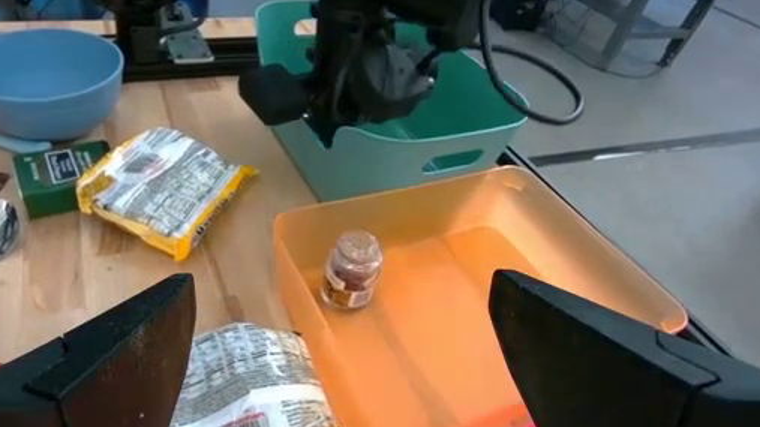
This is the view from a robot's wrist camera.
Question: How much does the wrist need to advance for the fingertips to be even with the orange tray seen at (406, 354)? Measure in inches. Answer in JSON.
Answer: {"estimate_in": 8.3}

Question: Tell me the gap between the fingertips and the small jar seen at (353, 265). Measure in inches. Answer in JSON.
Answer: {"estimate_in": 9.7}

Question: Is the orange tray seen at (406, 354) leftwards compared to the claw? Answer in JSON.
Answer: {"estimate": false}

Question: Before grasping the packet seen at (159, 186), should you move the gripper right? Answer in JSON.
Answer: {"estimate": false}

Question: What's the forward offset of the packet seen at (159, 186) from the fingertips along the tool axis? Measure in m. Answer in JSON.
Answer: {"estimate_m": 0.297}

